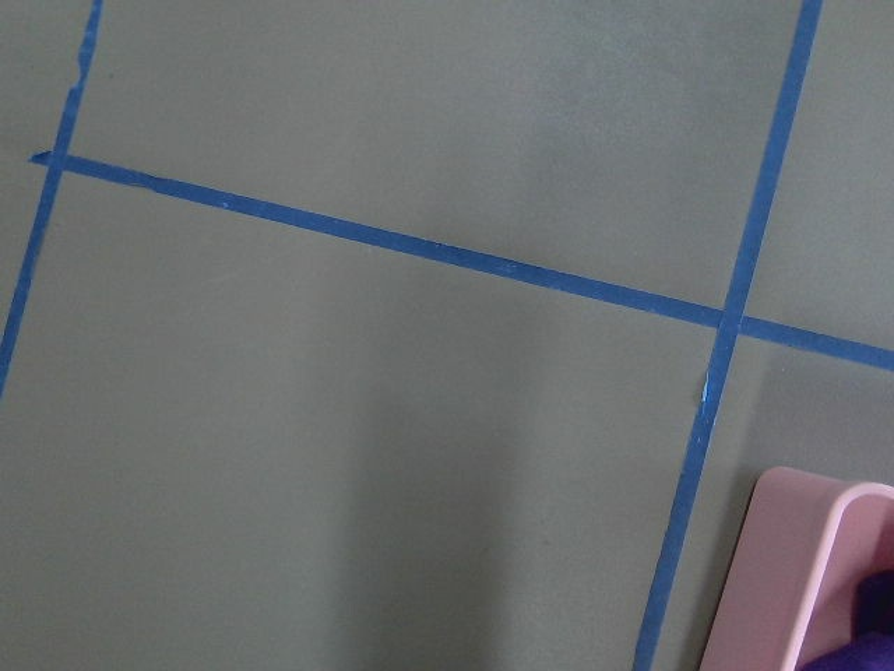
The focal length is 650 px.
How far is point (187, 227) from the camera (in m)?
0.377
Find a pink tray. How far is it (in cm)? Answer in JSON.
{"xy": [817, 534], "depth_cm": 23.9}
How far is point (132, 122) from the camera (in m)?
0.383
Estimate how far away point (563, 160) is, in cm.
35.1
